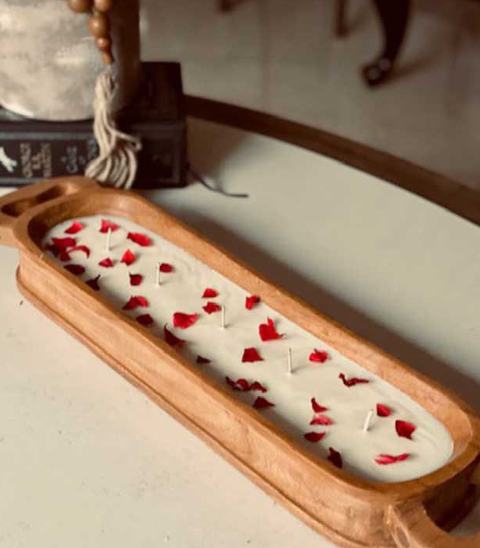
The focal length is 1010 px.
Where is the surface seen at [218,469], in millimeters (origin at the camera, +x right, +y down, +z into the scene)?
(-15, 137, 704)

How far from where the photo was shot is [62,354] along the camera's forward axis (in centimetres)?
80

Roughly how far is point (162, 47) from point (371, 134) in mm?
567

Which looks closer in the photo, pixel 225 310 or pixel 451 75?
pixel 225 310

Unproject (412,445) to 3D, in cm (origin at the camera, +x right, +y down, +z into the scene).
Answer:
(12, 12, 68)

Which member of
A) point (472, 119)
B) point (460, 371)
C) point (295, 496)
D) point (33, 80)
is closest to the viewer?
point (295, 496)

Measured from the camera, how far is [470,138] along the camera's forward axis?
1.99 meters

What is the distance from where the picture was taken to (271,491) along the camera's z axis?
675 mm

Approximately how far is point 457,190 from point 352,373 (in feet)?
1.16

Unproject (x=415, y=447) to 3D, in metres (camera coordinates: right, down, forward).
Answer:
(0.12, 0.12, 0.68)

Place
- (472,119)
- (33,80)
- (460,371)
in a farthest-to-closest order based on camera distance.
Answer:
1. (472,119)
2. (33,80)
3. (460,371)

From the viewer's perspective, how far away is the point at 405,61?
226 centimetres

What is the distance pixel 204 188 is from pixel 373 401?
374mm

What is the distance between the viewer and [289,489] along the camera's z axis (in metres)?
0.67

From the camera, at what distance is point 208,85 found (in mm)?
2116

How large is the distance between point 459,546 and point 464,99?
5.50ft

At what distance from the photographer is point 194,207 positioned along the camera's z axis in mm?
988

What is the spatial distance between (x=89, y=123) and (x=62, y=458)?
38cm

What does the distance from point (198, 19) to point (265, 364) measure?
1.79 metres

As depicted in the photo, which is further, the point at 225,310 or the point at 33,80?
the point at 33,80

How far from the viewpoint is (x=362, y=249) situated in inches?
37.0

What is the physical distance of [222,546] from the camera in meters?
0.65
